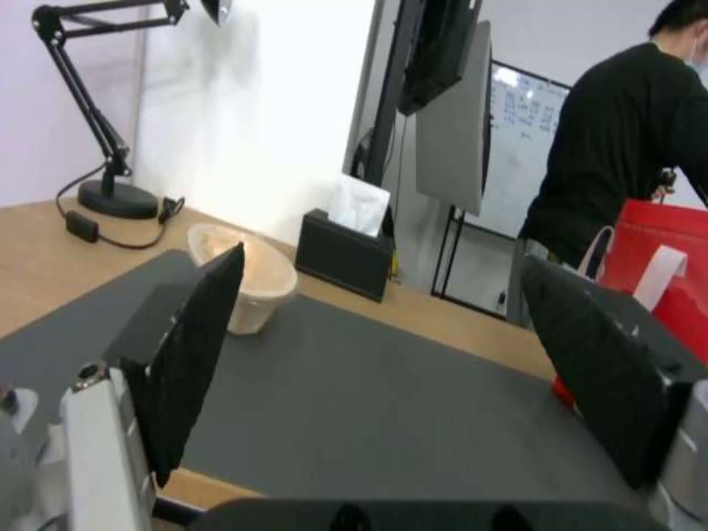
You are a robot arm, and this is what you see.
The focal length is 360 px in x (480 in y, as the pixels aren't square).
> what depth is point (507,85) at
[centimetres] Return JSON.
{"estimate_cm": 261.9}
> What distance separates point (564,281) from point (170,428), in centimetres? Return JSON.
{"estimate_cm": 11.0}
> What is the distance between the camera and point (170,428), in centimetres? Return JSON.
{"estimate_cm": 8.5}
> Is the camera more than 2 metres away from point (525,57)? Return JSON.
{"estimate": true}
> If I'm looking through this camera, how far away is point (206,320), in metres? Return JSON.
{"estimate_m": 0.102}
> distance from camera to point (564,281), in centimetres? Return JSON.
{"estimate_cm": 10.3}
